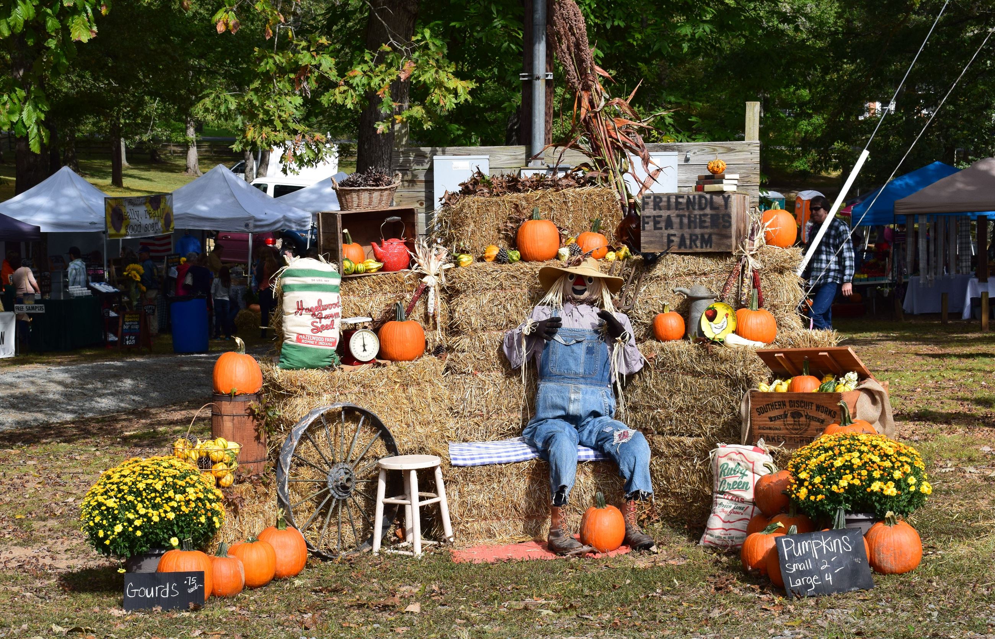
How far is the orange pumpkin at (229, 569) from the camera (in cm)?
553.9
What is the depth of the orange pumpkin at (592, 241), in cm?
777.0
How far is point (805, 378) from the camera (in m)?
6.543
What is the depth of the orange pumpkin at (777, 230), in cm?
789.1
